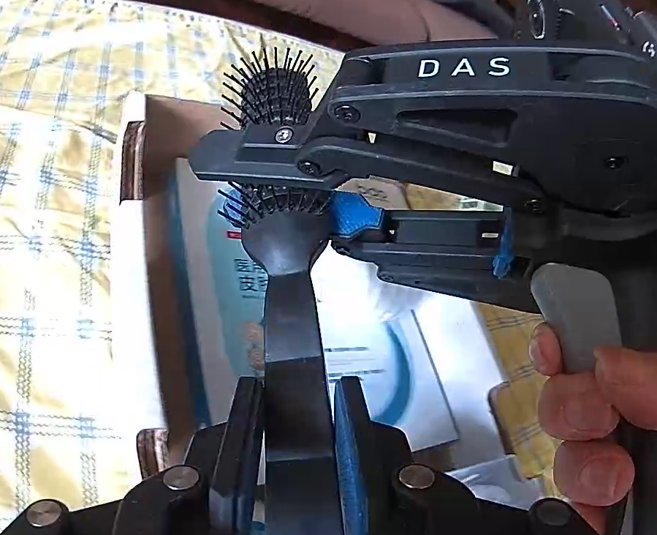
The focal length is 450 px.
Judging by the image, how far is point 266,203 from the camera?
0.148 meters

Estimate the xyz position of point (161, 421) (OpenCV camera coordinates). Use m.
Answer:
(-0.050, 0.046, 0.124)

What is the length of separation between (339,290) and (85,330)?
13.4 centimetres

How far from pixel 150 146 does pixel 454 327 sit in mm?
199

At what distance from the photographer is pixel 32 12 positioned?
11.89 inches

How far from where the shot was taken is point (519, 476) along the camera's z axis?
0.192 metres

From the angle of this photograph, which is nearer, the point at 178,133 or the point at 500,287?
the point at 500,287

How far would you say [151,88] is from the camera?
31.3cm

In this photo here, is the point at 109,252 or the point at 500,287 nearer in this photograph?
the point at 500,287

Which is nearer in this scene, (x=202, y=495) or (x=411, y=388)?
(x=202, y=495)

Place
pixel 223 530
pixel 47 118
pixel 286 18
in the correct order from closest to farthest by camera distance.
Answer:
pixel 223 530 < pixel 47 118 < pixel 286 18

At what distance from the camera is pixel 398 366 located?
239 mm

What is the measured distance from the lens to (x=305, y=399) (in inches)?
4.63

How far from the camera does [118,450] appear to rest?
0.547ft

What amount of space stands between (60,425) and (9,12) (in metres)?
0.375

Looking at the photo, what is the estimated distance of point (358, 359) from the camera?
22.9 cm

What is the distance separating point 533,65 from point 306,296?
9.5 cm

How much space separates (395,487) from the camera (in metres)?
0.078

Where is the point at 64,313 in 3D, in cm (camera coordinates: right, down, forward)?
(-12.5, 2.1, 18.7)

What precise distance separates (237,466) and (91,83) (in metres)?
0.315

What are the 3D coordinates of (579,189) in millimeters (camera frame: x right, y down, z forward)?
(62, -19, 98)

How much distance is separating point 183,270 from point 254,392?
0.112m

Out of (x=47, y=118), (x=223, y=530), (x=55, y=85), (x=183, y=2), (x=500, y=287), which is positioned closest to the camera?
(x=223, y=530)
